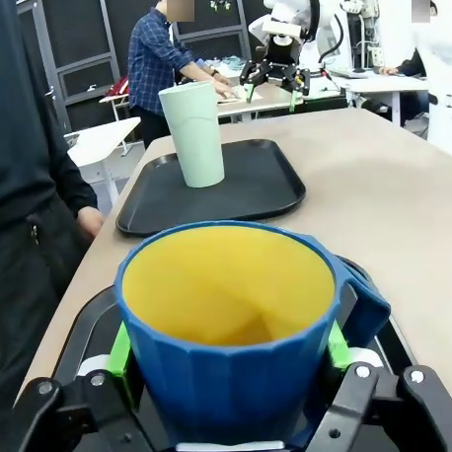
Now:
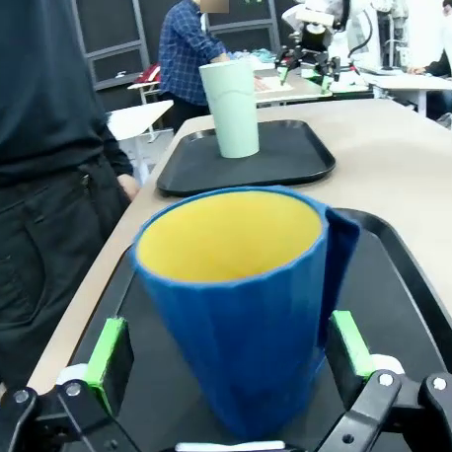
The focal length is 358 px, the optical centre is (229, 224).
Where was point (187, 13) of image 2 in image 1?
[153, 24]
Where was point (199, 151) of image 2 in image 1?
[163, 180]
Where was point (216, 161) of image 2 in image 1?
[180, 191]
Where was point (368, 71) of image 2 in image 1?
[340, 75]
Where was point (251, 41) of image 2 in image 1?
[221, 49]
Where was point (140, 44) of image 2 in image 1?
[110, 57]
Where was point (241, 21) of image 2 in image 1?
[210, 28]
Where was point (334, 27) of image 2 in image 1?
[301, 37]
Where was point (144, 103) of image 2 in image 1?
[115, 117]
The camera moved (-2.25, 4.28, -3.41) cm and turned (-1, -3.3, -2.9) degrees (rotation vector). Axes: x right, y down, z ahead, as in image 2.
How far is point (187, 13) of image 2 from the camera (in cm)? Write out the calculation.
Match in image 1: (153, 24)
Lens distortion: too large to triangulate
Depth ≈ 152.6 cm
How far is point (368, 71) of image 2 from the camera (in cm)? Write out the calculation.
Match in image 1: (340, 75)
Lens distortion: too large to triangulate
Depth ≈ 220.4 cm
